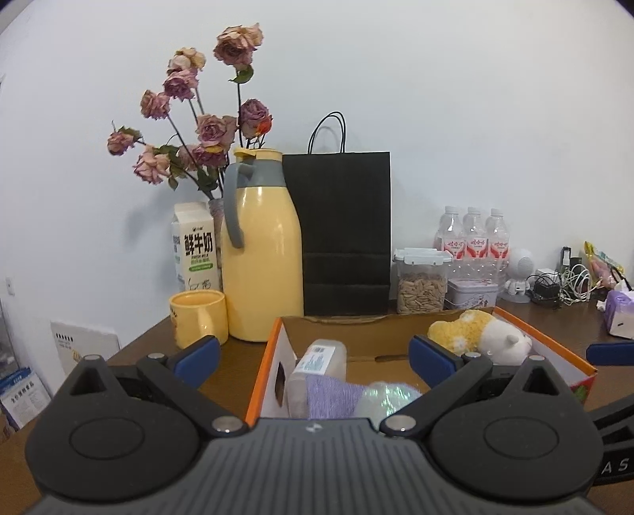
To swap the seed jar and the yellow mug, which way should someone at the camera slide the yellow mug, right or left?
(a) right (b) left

a

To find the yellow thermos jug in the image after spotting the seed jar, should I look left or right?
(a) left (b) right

a

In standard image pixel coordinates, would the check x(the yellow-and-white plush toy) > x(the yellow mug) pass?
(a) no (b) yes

b

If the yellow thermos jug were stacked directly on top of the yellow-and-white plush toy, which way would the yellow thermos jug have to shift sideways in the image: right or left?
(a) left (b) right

b

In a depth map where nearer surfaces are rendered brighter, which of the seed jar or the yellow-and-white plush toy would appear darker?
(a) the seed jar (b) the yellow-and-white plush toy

a

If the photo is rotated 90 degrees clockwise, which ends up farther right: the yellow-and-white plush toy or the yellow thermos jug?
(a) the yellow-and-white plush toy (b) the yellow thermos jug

b

